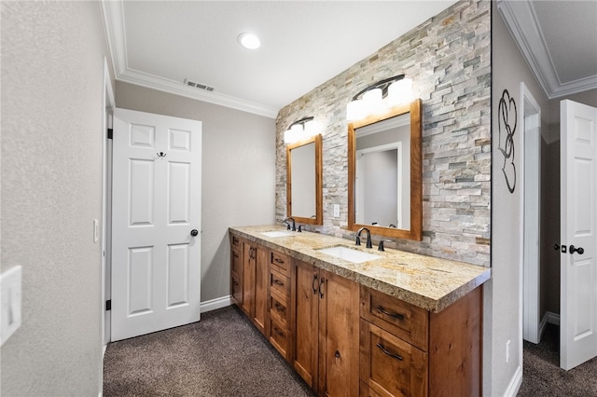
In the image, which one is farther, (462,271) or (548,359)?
(548,359)

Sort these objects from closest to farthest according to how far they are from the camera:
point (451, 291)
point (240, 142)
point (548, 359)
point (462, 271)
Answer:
point (451, 291)
point (462, 271)
point (548, 359)
point (240, 142)

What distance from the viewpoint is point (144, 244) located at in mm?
2387

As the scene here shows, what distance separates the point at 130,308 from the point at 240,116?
2403 mm

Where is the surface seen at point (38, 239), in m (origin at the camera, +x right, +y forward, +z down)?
(-0.67, 0.64, 0.11)

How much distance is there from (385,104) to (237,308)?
271 centimetres

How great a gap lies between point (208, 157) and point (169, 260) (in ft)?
4.02

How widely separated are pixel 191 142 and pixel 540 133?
3.45m

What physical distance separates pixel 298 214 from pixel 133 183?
172 cm

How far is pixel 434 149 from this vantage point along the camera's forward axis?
165 centimetres

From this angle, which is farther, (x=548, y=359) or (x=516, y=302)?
(x=548, y=359)

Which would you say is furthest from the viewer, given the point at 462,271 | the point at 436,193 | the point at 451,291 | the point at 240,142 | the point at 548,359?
the point at 240,142

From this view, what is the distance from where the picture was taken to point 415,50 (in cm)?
179

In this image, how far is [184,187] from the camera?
259 cm

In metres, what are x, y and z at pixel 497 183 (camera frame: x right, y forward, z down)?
(1.17, 1.46, -0.09)

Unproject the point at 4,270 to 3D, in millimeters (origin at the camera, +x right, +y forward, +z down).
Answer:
(-556, 469, 137)

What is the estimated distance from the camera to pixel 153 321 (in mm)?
2420

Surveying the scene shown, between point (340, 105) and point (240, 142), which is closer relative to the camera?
point (340, 105)

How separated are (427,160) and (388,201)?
0.42 meters

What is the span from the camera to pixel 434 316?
1.04 meters

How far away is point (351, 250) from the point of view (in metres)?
1.98

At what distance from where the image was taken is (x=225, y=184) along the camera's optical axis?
3064mm

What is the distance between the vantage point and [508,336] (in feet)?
5.33
